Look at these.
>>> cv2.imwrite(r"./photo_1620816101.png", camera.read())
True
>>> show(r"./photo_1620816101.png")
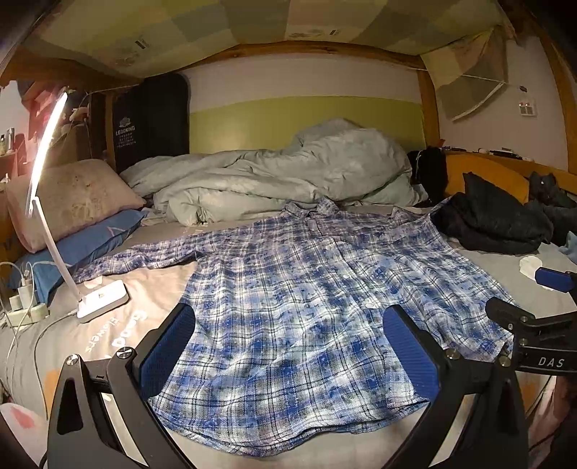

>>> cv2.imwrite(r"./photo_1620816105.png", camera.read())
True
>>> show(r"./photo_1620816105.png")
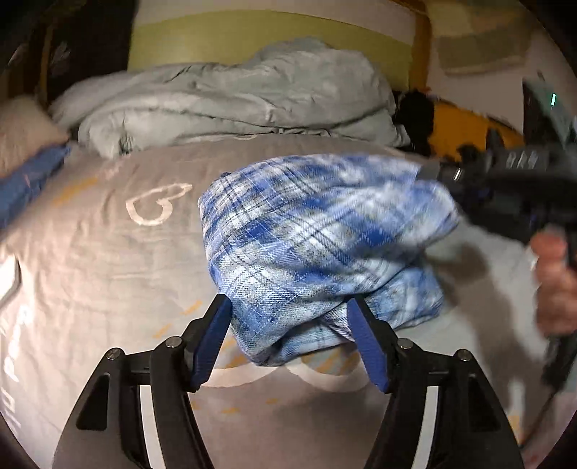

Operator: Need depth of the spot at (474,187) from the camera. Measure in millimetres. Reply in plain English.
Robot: Looks like 112 millimetres.
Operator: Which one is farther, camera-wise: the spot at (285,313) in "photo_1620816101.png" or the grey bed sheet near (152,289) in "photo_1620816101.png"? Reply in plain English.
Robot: The grey bed sheet near (152,289) in "photo_1620816101.png" is farther.
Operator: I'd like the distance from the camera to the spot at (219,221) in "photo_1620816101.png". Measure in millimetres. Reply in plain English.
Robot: Depth: 857 millimetres.
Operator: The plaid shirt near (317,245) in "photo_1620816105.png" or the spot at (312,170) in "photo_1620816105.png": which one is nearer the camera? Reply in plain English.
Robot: I'd say the plaid shirt near (317,245) in "photo_1620816105.png".
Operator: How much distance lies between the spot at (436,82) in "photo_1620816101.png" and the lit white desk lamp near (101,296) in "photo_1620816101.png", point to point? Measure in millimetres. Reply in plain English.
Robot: 1734 millimetres or so.
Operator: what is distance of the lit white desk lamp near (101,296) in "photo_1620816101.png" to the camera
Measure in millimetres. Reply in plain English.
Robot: Roughly 342 millimetres.
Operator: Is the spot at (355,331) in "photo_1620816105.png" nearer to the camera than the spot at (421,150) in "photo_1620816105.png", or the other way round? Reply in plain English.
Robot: Pretty sure it's the spot at (355,331) in "photo_1620816105.png".
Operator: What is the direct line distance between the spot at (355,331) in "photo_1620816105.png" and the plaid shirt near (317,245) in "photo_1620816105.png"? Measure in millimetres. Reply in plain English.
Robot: I'd say 50 millimetres.
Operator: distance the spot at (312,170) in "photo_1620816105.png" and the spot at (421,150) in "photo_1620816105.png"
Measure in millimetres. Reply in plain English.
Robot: I get 707 millimetres.
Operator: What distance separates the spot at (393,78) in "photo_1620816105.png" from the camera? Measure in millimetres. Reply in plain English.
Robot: Roughly 870 millimetres.
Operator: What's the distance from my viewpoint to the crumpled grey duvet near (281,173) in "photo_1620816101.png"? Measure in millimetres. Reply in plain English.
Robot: 961 millimetres from the camera.
